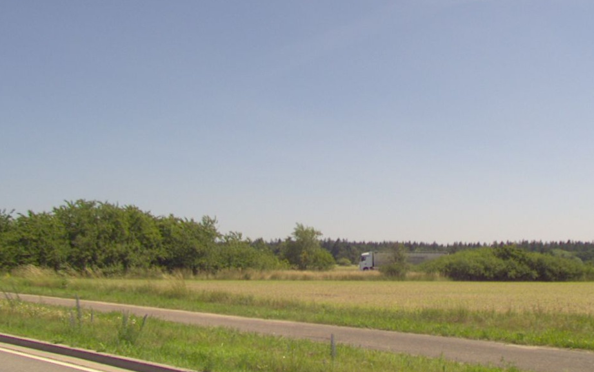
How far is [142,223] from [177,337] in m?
64.1

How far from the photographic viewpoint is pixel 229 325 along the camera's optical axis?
48.5 ft

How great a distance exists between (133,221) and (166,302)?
55.5 metres

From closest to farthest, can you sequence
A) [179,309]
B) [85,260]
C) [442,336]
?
[442,336]
[179,309]
[85,260]

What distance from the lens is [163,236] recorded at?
251ft

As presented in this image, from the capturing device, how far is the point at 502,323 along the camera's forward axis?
13777 millimetres

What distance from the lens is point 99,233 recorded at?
228 feet

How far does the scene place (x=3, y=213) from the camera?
233 feet

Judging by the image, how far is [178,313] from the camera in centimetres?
1844

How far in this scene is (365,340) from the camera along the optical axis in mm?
12037

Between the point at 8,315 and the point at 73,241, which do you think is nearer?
the point at 8,315

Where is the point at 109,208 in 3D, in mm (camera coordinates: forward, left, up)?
(77472, 22055, -2712)

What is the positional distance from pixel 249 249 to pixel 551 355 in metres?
70.1

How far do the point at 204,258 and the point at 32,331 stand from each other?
6122 cm

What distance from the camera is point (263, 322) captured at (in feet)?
51.4

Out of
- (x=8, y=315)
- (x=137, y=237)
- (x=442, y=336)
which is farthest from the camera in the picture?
(x=137, y=237)

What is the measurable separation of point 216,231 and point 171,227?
5.20 metres

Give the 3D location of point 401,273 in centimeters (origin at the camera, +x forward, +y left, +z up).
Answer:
(7758, -1281, -1036)

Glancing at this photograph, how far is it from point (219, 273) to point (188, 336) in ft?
197

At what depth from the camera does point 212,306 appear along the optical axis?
1972 centimetres

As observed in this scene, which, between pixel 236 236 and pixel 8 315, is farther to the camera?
pixel 236 236

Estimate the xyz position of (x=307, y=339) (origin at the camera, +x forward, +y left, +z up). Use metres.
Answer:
(11.45, -0.19, -2.68)

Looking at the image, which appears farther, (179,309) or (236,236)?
(236,236)
